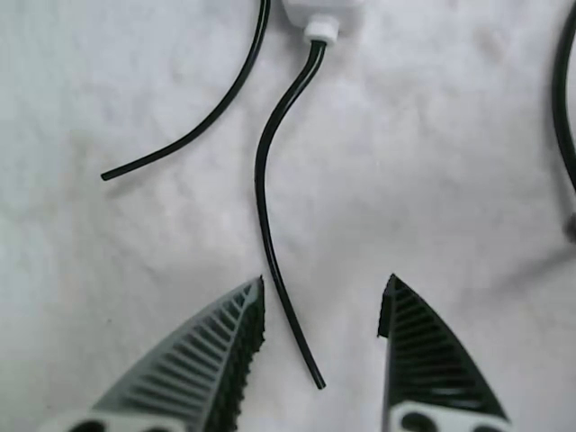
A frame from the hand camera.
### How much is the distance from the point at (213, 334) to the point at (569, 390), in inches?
4.4 in or so.

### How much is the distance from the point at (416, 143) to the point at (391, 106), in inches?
0.6 in or so.

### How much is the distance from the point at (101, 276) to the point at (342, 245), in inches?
3.5 in or so.

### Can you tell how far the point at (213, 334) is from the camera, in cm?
Roughly 10.3 cm.

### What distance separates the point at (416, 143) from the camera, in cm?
About 12.9 cm.

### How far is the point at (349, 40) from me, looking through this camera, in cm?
About 13.1 cm.

